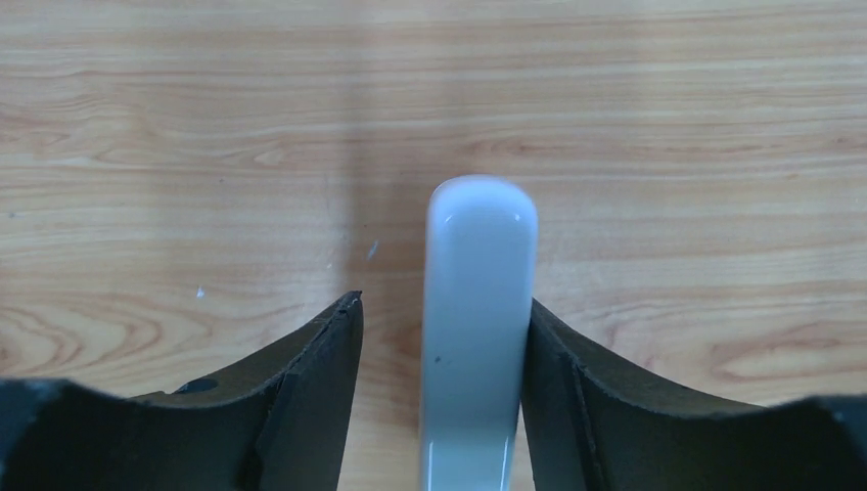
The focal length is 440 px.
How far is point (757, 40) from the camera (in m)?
0.153
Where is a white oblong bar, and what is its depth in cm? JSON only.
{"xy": [483, 222], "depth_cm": 10.7}
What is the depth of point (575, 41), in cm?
15.2
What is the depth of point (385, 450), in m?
0.167
